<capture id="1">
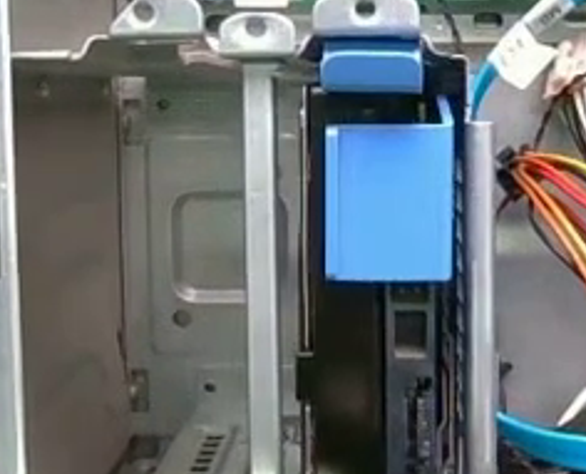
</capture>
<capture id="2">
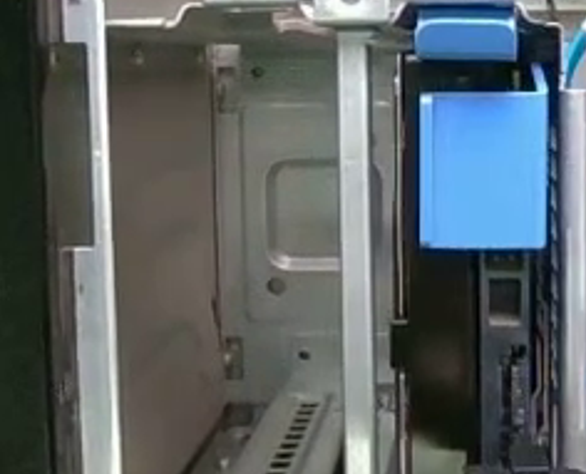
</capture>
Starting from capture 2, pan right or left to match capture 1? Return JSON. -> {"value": "right"}
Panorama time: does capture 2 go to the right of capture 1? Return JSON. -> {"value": "no"}
